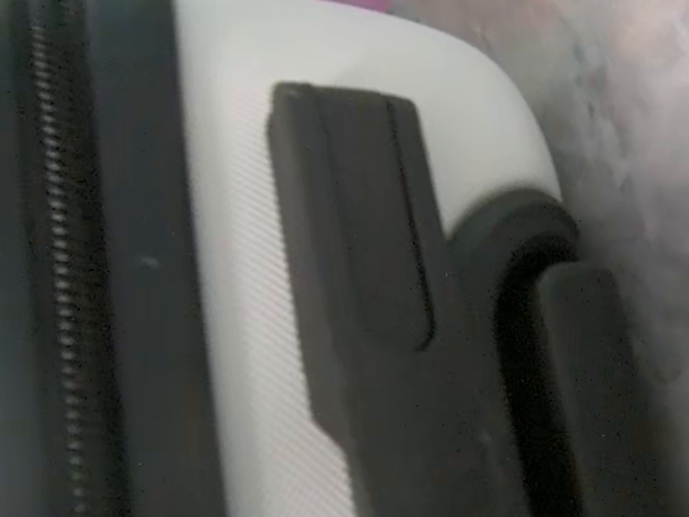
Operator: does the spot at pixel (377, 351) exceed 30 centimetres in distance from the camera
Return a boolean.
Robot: False
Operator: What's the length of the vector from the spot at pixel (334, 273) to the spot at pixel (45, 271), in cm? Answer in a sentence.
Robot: In the real scene, the spot at pixel (334, 273) and the spot at pixel (45, 271) are separated by 4.3 centimetres, point to point.
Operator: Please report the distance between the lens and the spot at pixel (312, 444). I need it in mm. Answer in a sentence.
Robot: The camera is separated from the spot at pixel (312, 444) by 109 millimetres.
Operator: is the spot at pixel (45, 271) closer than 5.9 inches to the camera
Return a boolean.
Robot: True
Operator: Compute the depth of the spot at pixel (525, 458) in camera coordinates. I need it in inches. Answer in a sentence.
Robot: The distance from the camera to the spot at pixel (525, 458) is 4.7 inches.
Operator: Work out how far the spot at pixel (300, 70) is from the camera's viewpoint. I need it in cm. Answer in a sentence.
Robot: Looking through the camera, the spot at pixel (300, 70) is about 14.0 centimetres away.
